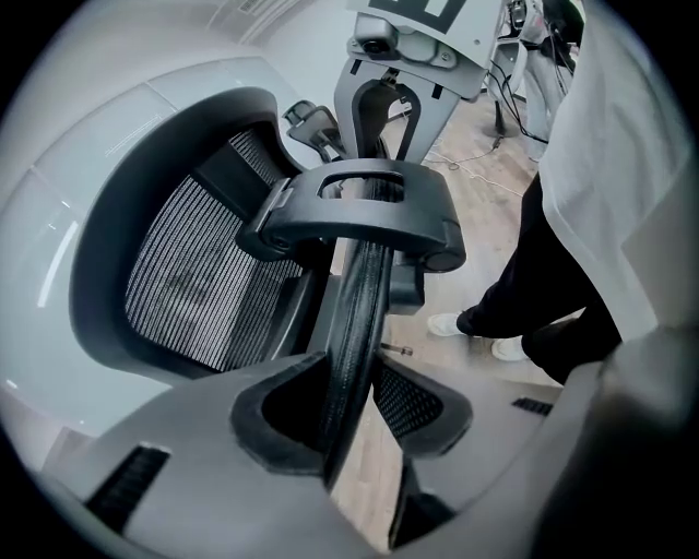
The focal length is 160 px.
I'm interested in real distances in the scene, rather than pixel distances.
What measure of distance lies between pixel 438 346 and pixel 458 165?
141.5cm

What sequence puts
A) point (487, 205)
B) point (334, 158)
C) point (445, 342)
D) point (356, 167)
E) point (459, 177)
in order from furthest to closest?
point (334, 158) → point (459, 177) → point (487, 205) → point (445, 342) → point (356, 167)

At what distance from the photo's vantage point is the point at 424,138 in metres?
0.102

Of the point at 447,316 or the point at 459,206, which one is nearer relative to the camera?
the point at 447,316

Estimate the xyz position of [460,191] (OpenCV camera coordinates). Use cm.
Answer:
(79.6, -61.9, 98.6)

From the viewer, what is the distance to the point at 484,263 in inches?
29.13

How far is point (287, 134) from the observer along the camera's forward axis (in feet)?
4.023

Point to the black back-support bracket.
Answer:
[359, 213]

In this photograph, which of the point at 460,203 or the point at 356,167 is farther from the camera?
the point at 460,203

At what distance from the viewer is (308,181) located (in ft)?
0.342

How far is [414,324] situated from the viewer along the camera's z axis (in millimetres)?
810

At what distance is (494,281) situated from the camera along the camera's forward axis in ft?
2.222

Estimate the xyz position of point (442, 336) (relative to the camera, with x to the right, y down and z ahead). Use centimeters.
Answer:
(45.0, 29.2, 71.5)

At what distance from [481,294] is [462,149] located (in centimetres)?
143.1

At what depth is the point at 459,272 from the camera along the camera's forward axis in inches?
31.57

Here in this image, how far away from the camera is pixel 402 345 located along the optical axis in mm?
794

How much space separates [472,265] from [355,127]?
93.1 centimetres

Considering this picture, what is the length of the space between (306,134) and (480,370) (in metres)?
2.121
